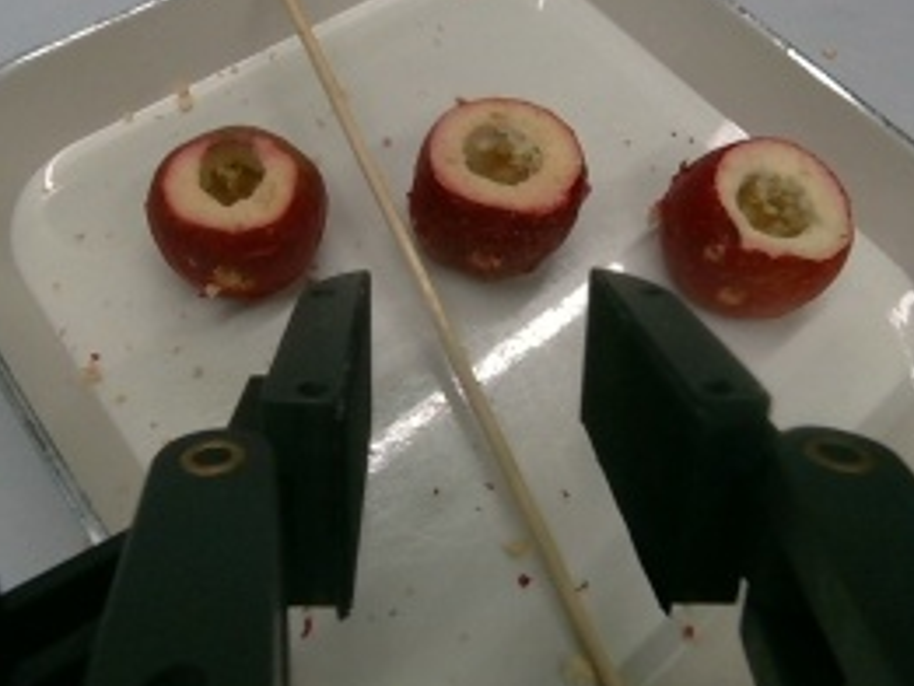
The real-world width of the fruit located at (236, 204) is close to 2.8 cm.
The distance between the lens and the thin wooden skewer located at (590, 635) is 11.0 cm.
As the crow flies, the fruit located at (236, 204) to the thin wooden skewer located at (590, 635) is 8.4 cm.
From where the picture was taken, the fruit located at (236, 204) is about 12.1 cm away.
